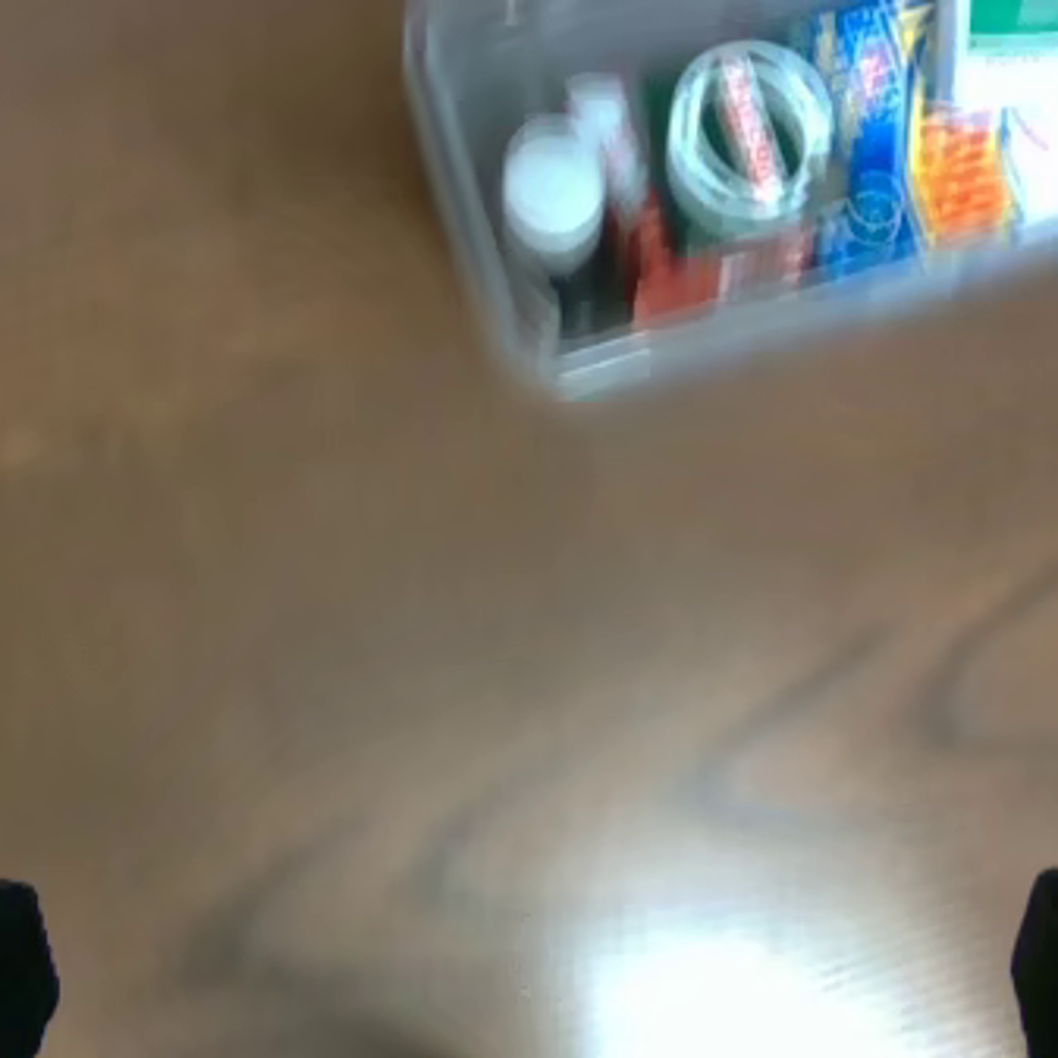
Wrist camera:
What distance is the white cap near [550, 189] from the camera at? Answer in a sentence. The depth of the white cap near [550, 189] is 11.8 in.
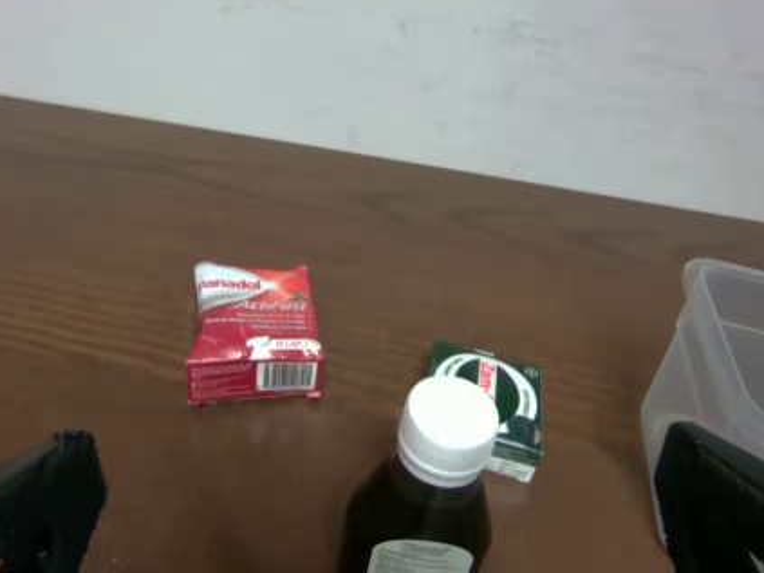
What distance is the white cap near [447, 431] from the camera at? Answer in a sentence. The depth of the white cap near [447, 431] is 6.9 in.
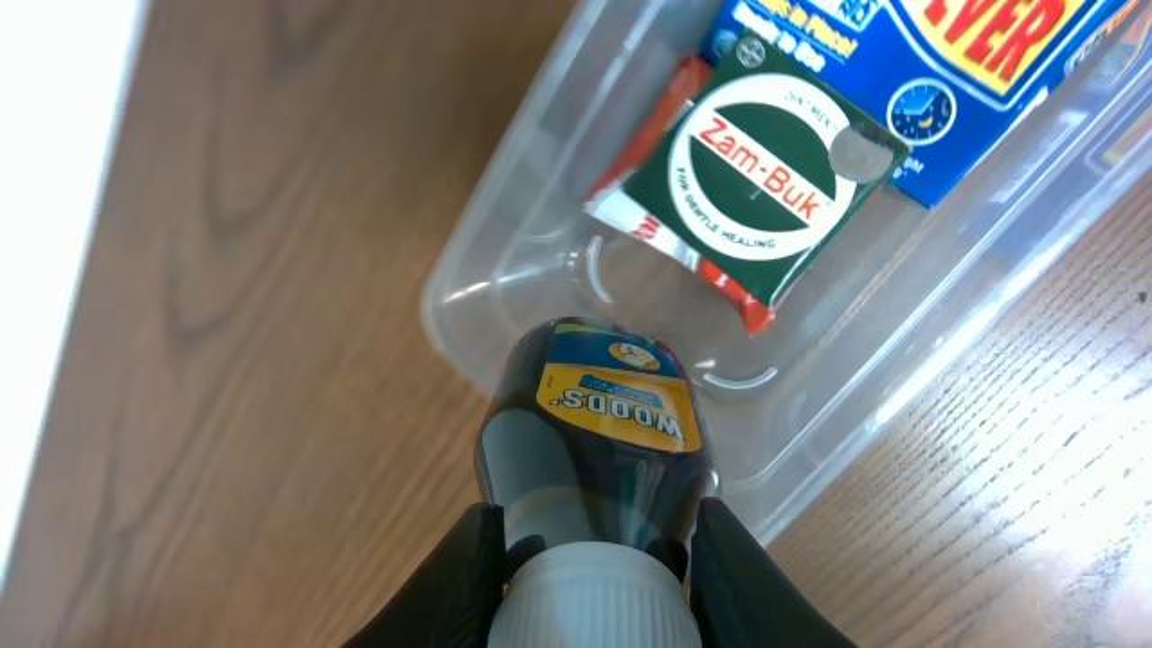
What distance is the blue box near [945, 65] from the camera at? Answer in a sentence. The depth of the blue box near [945, 65] is 7.4 in.
